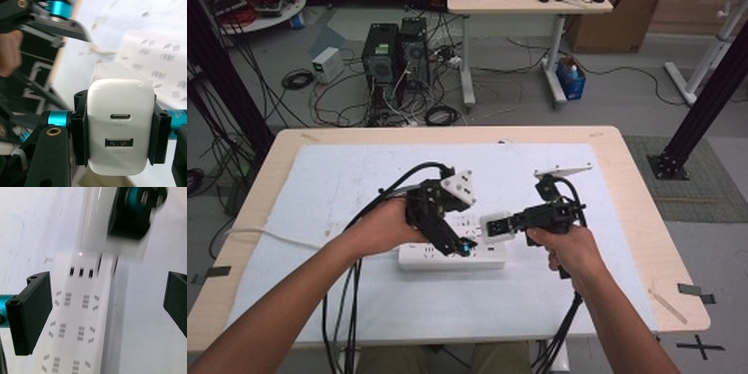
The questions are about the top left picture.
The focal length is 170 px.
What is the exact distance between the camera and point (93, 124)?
0.271 ft

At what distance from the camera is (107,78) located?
7.8cm

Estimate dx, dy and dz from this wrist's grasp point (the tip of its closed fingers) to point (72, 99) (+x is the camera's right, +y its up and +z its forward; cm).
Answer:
(-6.5, -0.7, 33.5)

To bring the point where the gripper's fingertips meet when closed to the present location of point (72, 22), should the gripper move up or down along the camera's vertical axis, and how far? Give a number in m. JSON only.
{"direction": "up", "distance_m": 0.071}

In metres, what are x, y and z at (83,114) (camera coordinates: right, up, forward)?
(-0.005, -0.010, 0.080)

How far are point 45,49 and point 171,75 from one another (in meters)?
2.094

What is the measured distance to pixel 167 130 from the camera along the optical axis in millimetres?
79

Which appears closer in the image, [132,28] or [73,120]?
[73,120]

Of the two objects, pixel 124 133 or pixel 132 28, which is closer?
pixel 124 133

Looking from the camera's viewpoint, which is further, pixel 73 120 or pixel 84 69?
pixel 84 69

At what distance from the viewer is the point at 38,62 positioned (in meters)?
2.140

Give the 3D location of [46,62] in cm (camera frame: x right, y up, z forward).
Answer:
(-60.4, 39.4, 217.4)

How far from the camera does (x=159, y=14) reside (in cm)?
28.0

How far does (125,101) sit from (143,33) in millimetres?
215

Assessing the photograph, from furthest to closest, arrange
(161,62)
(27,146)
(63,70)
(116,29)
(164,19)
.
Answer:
(63,70) → (116,29) → (164,19) → (161,62) → (27,146)

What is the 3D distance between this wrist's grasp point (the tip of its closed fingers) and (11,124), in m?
0.090

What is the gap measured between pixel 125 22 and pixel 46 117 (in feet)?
1.028

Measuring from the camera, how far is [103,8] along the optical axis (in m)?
0.424

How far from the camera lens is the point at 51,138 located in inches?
2.63

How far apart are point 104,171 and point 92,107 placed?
0.120 ft

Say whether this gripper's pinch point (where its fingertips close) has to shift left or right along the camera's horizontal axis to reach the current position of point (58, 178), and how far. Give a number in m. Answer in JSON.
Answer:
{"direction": "left", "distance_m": 0.020}

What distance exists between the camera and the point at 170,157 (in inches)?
8.49

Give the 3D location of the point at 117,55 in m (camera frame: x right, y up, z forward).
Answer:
(0.042, 0.066, 0.297)

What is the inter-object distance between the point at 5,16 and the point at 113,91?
11.1 cm

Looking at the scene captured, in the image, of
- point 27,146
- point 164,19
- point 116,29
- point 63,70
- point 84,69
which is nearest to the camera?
point 27,146

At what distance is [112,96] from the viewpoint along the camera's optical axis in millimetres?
77

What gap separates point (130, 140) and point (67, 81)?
0.423m
